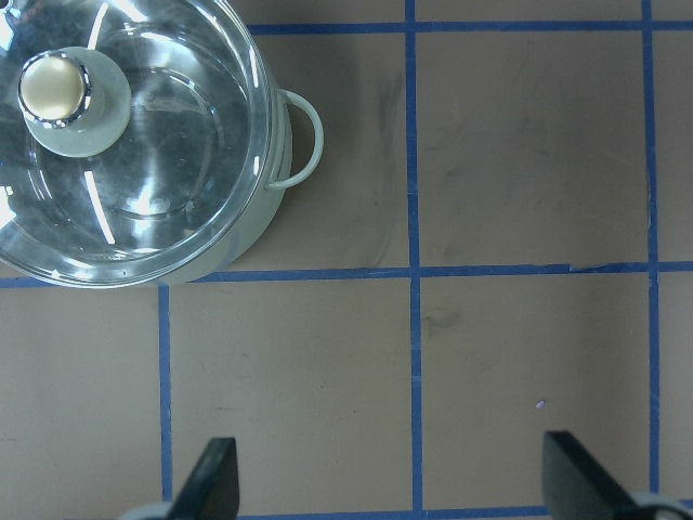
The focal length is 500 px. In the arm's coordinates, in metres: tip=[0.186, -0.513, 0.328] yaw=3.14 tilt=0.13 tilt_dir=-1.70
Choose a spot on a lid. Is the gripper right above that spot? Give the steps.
Lid: at (143, 105)
Spot straight below the gripper: (357, 333)
Gap right in the image ≈ -0.165 m
Gap up in the image ≈ 0.190 m
Image right, in the arm's axes = (cos(yaw), sin(yaw)) = (cos(3.14), sin(3.14)) = (-1.000, 0.002)
Image up, in the arm's axes = (-sin(yaw), cos(yaw)) = (-0.002, -1.000)
Move = gap right * image right + gap up * image up = -0.165 * (-1.000, 0.002) + 0.190 * (-0.002, -1.000) = (0.165, -0.190) m
Target = tip + move = (0.186, -0.513) + (0.165, -0.190) = (0.351, -0.703) m
Distance to move = sqrt(0.165^2 + (-0.190)^2) = 0.252 m
Lined up (within 0.02 m)? 0.252 >= 0.02, so no
